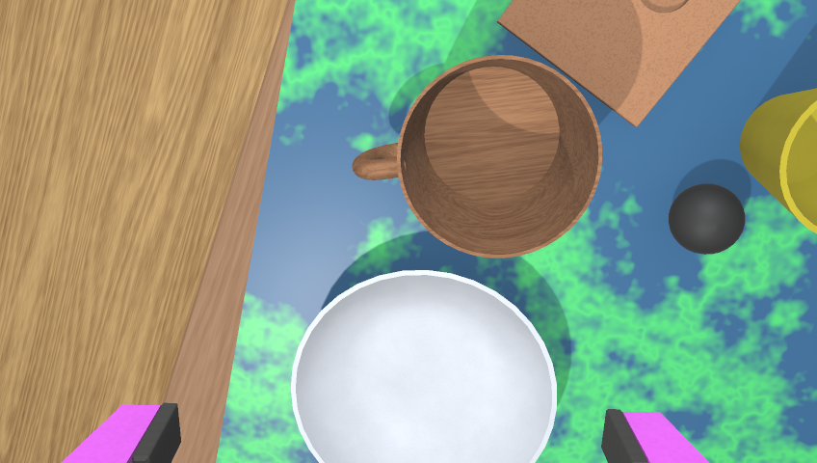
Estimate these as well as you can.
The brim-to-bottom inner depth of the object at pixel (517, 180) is 9.6 centimetres.
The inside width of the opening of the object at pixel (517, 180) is 8.8 centimetres.
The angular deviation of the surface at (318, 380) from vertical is 44 deg.
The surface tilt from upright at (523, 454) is 32 deg.
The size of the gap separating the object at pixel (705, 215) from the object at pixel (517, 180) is 6.6 centimetres.
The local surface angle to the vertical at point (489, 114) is 90 deg.
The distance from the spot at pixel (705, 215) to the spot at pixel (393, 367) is 20.8 centimetres.
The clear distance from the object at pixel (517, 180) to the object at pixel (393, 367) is 3.4 centimetres.
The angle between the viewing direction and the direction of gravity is 15 deg.
